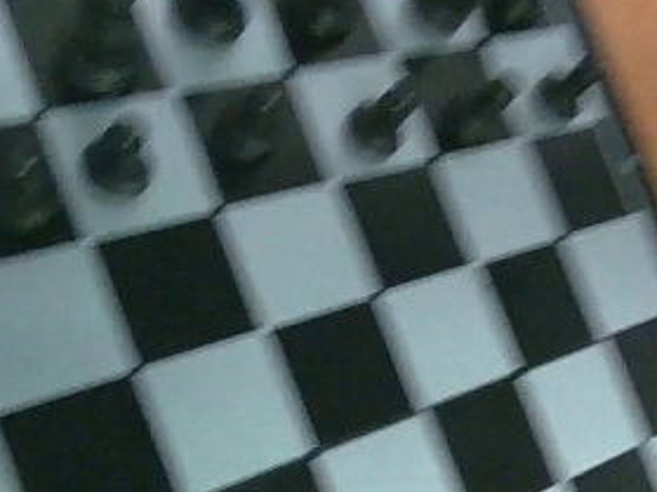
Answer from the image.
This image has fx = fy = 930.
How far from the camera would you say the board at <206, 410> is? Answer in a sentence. From the viewpoint of this photo, the board at <206, 410> is 22.1 cm away.
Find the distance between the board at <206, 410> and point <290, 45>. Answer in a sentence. The direct distance between the board at <206, 410> and point <290, 45> works out to 10.2 cm.
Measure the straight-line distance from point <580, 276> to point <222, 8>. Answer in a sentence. Point <222, 8> lies at a distance from point <580, 276> of about 12.4 cm.
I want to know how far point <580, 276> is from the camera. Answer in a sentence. The camera sees point <580, 276> at a depth of 27.1 cm.
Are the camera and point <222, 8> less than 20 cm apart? No.
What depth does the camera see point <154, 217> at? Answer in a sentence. The distance between the lens and point <154, 217> is 23.3 cm.
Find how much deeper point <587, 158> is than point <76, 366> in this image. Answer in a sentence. The distance from the camera to point <587, 158> minus the distance to point <76, 366> comes out to 7.2 cm.
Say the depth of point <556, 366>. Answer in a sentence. Point <556, 366> sits 25.8 cm from the camera.
